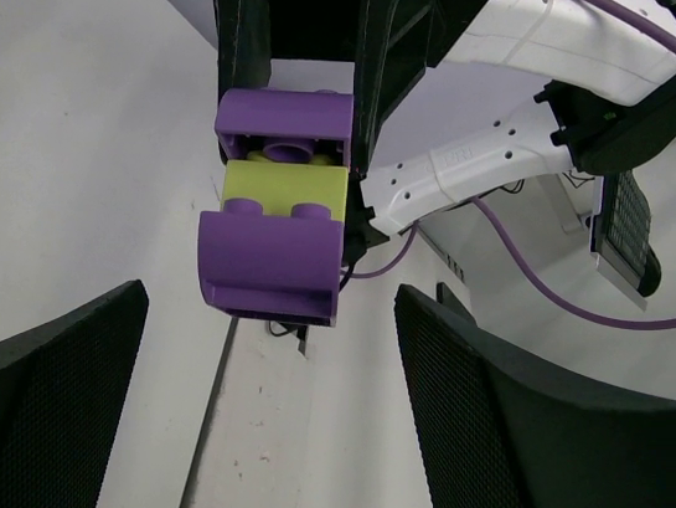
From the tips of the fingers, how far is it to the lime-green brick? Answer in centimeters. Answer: 4.5
